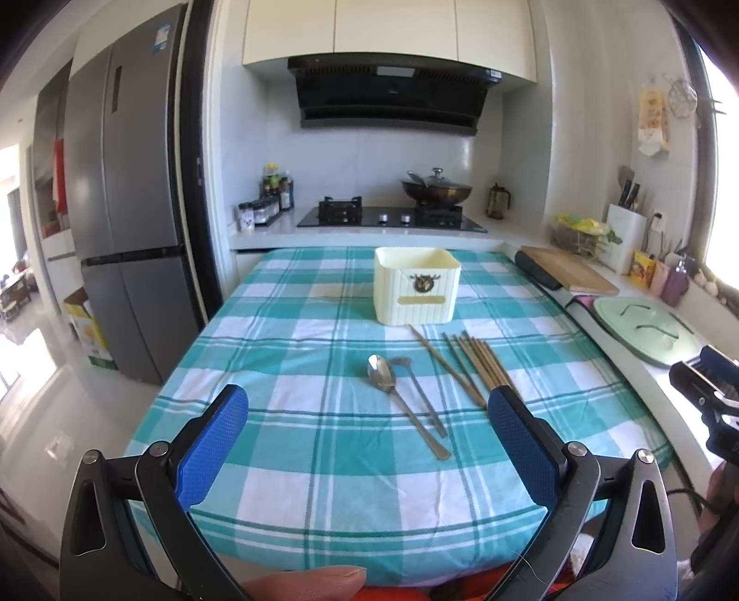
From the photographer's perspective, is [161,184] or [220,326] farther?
[161,184]

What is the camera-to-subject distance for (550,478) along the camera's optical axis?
0.057 metres

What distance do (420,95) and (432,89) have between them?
0.216 ft

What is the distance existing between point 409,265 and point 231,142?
83.3cm

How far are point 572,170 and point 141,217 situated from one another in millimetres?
1765

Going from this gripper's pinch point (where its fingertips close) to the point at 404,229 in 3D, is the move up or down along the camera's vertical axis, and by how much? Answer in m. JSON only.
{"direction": "up", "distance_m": 0.313}

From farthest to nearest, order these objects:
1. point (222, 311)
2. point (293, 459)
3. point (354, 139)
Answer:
point (354, 139), point (222, 311), point (293, 459)

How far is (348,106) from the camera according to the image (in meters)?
1.077

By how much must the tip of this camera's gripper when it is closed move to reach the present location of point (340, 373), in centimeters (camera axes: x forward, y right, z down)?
(31.5, -4.1, 7.2)

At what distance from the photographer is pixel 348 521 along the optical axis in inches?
9.19

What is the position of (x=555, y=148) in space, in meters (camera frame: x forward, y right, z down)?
(0.838, 0.764, -0.637)

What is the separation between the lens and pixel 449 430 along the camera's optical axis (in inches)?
13.61

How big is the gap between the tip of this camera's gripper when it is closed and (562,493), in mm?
98

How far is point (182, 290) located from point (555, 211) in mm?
1572

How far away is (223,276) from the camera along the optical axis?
94.8cm

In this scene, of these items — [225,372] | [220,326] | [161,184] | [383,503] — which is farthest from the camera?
[161,184]

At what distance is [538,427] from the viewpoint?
73mm

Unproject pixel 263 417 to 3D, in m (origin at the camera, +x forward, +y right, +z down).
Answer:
(0.357, -0.144, 0.155)

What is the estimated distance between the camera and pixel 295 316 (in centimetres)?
59.1

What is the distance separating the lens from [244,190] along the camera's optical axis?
1043 mm

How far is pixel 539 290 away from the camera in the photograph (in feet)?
2.317

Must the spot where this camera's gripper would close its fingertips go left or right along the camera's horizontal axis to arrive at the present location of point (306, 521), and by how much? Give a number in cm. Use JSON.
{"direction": "left", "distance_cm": 6.2}

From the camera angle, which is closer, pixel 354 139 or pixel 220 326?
pixel 220 326

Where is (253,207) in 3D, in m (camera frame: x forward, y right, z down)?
(1.005, -0.442, -0.382)

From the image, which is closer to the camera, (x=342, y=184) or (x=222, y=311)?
(x=222, y=311)

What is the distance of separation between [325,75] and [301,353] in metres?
1.176

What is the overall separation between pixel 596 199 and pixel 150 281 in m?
1.879
